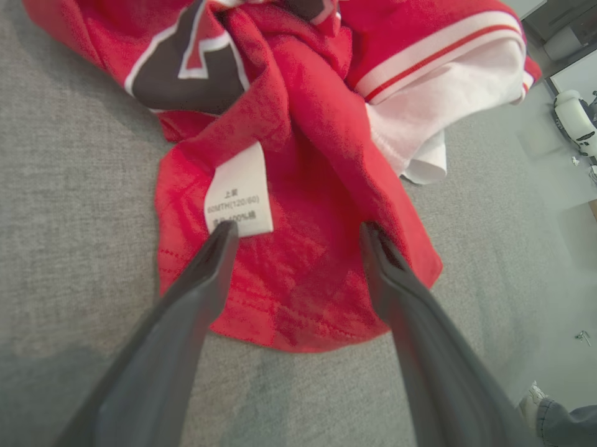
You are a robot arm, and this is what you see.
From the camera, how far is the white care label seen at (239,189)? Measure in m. Around 0.103 m.
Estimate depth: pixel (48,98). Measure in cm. Around 9.7 cm.
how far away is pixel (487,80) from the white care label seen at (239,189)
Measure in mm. Best guess: 131 mm.
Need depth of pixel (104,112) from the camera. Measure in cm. Roughly 10.6 cm.
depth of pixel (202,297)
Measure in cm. Its depth is about 7.5 cm.
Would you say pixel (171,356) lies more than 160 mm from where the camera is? No.
